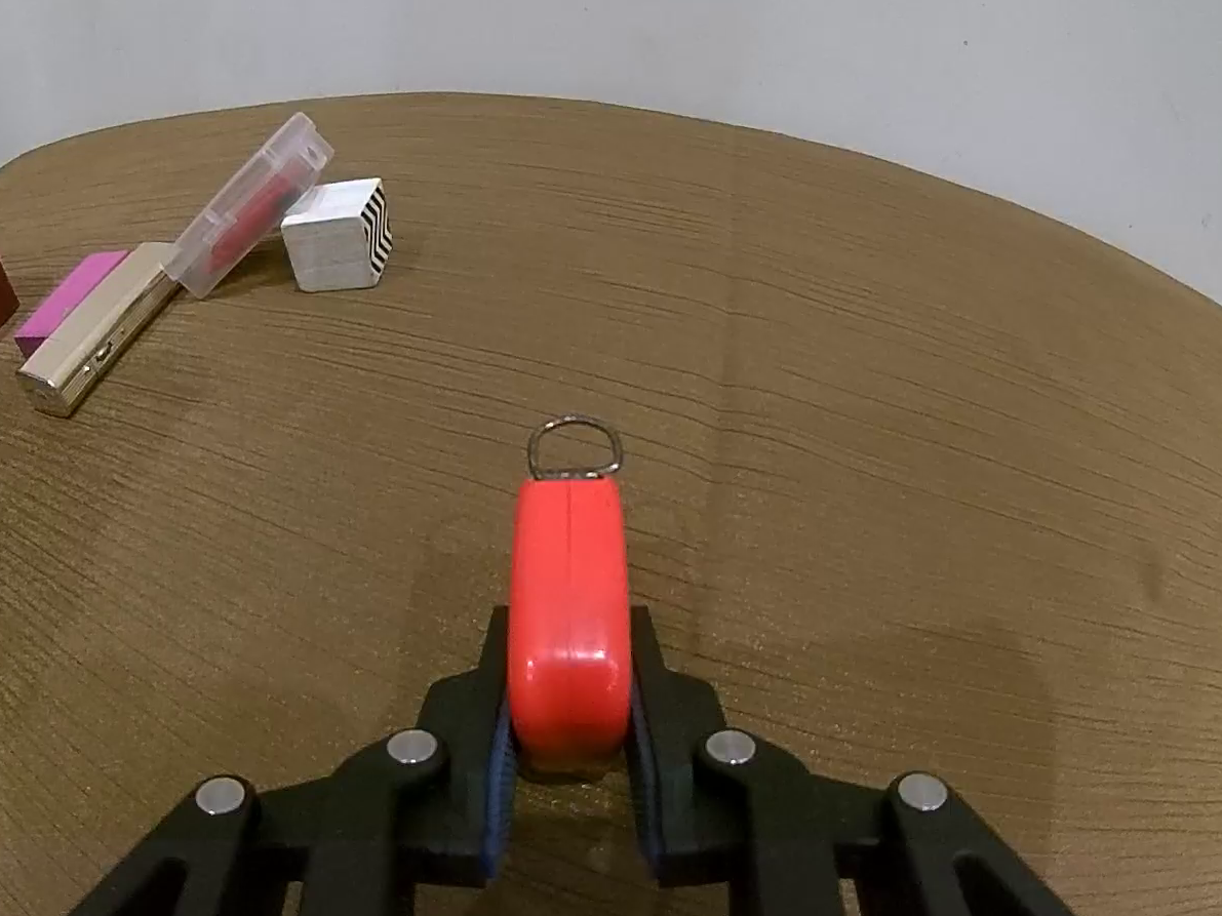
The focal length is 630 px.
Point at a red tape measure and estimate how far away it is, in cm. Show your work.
Position in the image: (567, 610)
Edges: (510, 594), (627, 594)
Apparent span = 627 - 510 = 117 px
Real span: about 1.8 cm
Distance = focal length * real span / apparent span = 630 * 1.8 / 117 = 9.7 cm
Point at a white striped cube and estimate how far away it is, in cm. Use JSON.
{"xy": [337, 236], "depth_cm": 20.3}
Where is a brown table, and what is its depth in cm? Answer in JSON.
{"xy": [885, 415], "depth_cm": 17.7}
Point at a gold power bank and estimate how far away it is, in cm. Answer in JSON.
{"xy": [95, 344], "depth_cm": 18.3}
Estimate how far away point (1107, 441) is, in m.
0.17
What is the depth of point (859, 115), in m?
0.31
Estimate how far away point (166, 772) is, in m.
0.10
